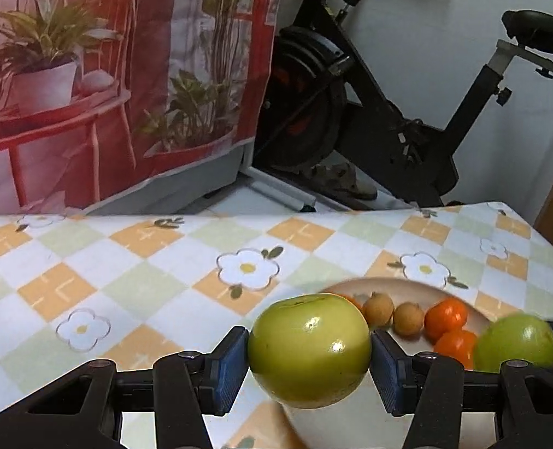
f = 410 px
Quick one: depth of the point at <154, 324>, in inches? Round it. 12 in.
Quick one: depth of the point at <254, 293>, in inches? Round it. 13 in.
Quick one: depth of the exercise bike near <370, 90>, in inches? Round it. 45 in.
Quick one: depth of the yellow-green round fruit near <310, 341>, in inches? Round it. 5 in.
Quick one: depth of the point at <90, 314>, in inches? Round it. 11 in.
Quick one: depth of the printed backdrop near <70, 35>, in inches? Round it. 25 in.
